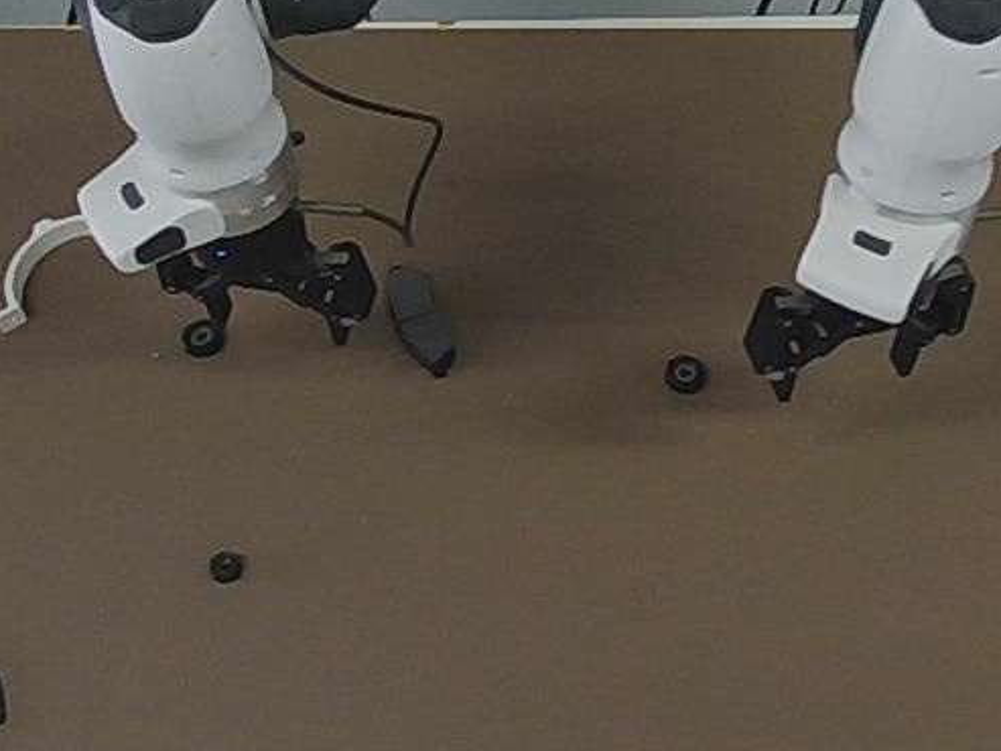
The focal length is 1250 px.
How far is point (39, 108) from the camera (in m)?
1.17
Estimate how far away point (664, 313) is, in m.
1.05
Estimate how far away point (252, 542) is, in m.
0.92
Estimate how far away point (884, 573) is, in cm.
91.8
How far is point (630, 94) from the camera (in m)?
1.20
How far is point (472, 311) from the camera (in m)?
1.05
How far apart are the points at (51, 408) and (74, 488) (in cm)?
7.8
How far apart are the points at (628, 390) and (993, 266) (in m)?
0.34
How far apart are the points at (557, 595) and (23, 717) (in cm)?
37.0
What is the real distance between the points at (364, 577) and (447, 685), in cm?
10.2
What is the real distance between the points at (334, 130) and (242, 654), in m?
0.49
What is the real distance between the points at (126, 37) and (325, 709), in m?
0.47
